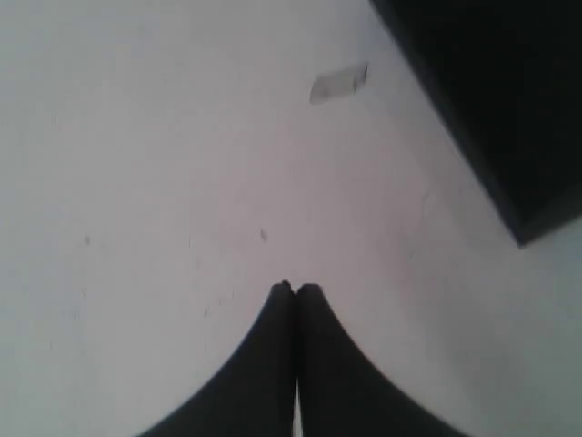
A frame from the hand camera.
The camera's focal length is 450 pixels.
Looking through the camera, the small pale scrap at (338, 82) is about 377 mm away.
The camera sees point (303, 295) at a depth of 109 mm.
Seen from the camera, point (42, 363) lies at a depth of 316 mm.
The real-world distance between the small pale scrap at (338, 82) and point (42, 363) is approximately 308 mm.
For point (321, 413) versus point (573, 313), the deeper object is point (573, 313).
